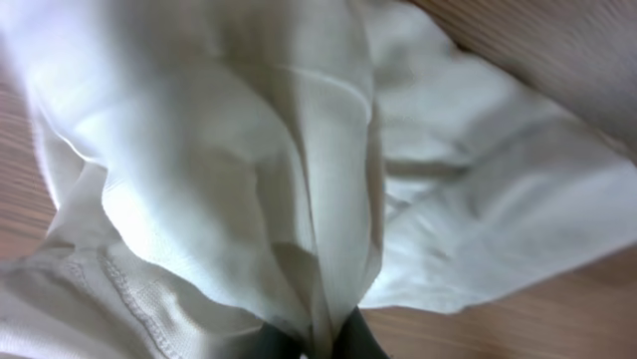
<question>Compare the depth of the point at <310, 98> and the point at <619, 283>; which is closer to the camera?</question>
<answer>The point at <310, 98></answer>
<question>How far from the camera would you say the point at <442, 171> is? Report lengths in cm.</question>
<answer>19.6 centimetres</answer>
<question>For this image, determine the depth of the point at <369, 319>. Report lengths in cm.</question>
<answer>34.2 centimetres</answer>
<question>I'm checking: the point at <279, 14> further than 20 centimetres from the camera? Answer yes or no.</question>
<answer>No</answer>
<question>Can you tell me whether the point at <397, 290> or the point at <45, 22> is closer to the camera?</question>
<answer>The point at <45, 22></answer>
